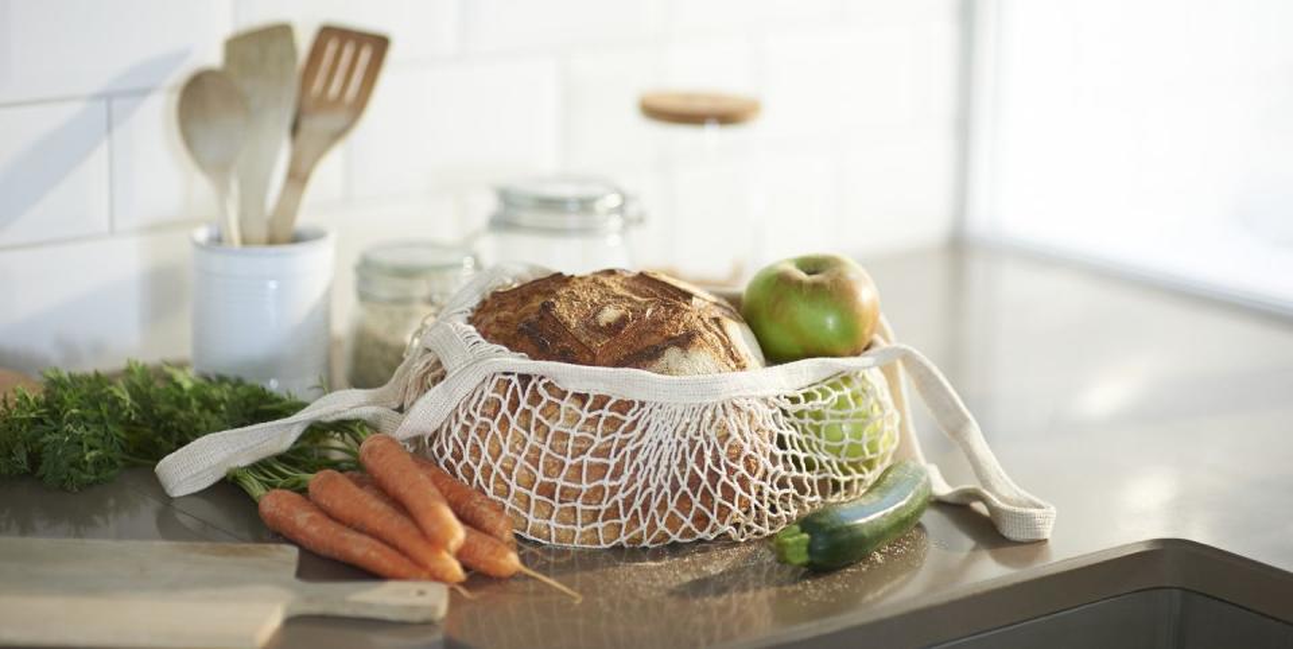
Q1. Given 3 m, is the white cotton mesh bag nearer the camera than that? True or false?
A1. True.

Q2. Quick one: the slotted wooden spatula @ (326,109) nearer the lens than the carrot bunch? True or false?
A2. False.

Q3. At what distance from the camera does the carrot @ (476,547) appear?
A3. Around 1.49 m.

